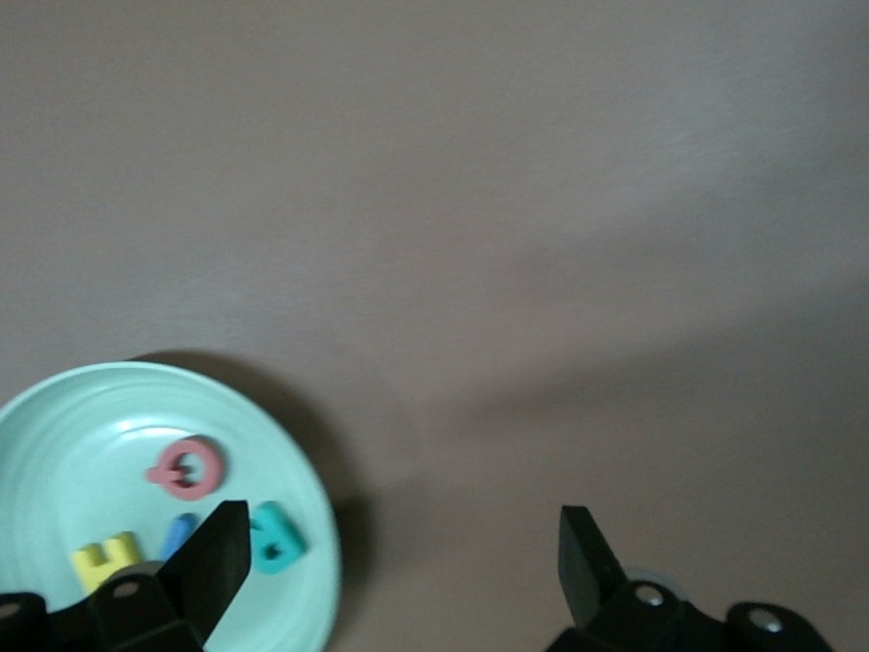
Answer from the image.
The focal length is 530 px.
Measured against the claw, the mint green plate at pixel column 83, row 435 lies left.
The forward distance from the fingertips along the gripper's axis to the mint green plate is eleven centimetres.
